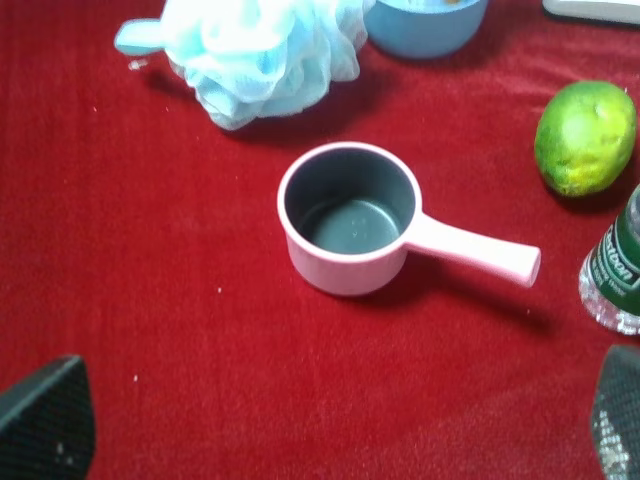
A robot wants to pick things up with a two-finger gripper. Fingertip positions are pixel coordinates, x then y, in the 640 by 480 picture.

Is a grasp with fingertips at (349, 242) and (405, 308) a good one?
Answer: Yes

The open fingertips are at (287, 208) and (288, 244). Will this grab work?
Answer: No

